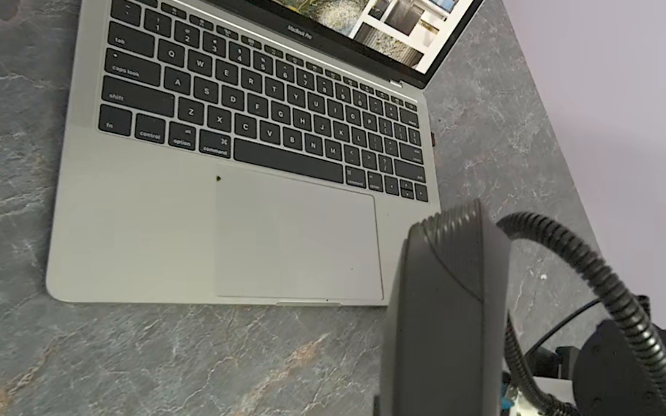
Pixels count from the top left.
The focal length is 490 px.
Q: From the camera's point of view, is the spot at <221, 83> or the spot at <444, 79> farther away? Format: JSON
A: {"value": "spot at <444, 79>"}
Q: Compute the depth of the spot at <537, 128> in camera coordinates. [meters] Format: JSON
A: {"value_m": 0.676}
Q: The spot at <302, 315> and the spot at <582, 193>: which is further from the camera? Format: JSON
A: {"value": "spot at <582, 193>"}
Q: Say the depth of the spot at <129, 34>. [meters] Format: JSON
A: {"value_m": 0.347}
